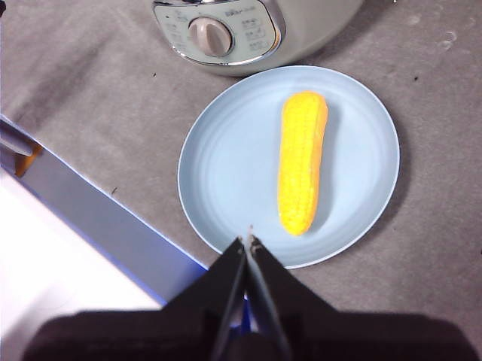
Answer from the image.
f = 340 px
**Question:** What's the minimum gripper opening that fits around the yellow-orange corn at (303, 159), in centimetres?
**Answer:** About 3.5 cm, judging by the image.

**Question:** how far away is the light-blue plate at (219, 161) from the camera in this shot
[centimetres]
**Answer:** Close to 34.9 cm.

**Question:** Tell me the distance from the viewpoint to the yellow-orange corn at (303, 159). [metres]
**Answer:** Approximately 0.288 m.

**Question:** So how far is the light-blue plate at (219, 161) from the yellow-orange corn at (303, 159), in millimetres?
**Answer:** Straight line: 98 mm.

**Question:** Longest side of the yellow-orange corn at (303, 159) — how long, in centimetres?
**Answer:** It measures roughly 13.1 cm.

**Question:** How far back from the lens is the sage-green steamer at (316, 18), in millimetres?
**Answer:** The depth is 308 mm.

